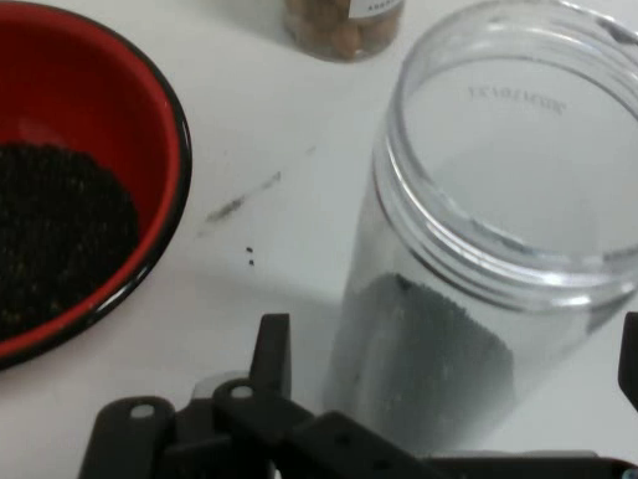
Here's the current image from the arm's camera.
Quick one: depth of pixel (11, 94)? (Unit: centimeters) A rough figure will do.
33 centimeters

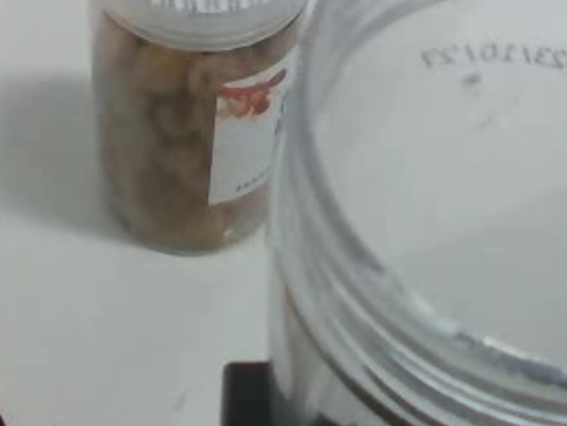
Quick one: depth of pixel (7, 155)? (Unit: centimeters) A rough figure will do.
44 centimeters

